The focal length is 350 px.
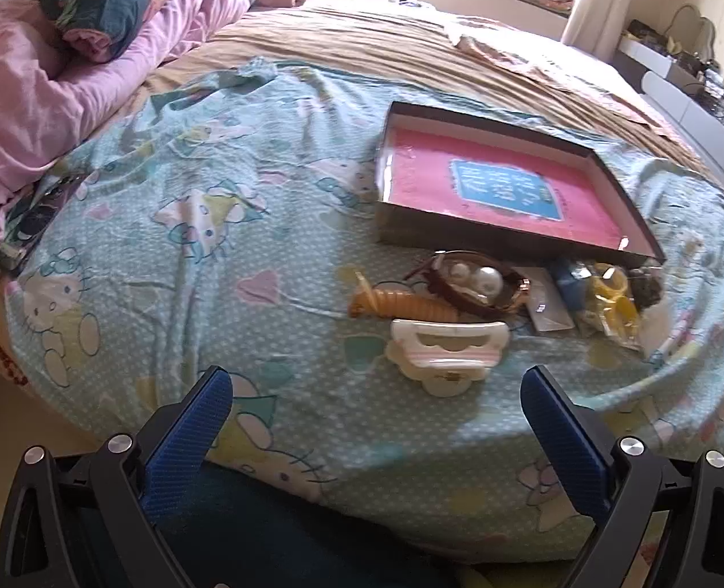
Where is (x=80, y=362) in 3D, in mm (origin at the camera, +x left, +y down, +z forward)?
(218, 56, 205)

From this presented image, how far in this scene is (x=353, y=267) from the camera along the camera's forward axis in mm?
268

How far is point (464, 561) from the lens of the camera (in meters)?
0.215

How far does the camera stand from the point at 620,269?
252 millimetres

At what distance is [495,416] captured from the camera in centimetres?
20.1

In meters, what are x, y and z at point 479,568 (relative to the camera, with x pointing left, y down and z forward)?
(-0.094, 0.232, 0.218)

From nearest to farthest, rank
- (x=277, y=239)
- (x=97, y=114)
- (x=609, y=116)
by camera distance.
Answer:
(x=277, y=239) < (x=97, y=114) < (x=609, y=116)

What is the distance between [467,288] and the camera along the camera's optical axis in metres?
0.230

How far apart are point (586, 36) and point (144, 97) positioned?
9.748 ft

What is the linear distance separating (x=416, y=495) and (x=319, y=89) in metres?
0.546

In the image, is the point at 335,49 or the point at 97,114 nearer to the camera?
the point at 97,114

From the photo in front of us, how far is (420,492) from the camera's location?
0.192 meters

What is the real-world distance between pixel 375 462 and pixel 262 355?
9.9 cm

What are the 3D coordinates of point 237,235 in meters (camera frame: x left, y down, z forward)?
(0.104, -0.048, 0.278)

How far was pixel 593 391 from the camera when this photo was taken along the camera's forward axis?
214 mm

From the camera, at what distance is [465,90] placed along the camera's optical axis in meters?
0.562

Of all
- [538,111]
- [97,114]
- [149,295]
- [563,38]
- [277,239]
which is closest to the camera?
[149,295]

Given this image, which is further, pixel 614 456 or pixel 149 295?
pixel 149 295

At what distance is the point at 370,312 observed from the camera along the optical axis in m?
0.234

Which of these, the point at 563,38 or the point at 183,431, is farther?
the point at 563,38

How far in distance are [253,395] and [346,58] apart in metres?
0.691

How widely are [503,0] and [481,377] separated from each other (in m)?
3.020

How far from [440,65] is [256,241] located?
636 millimetres
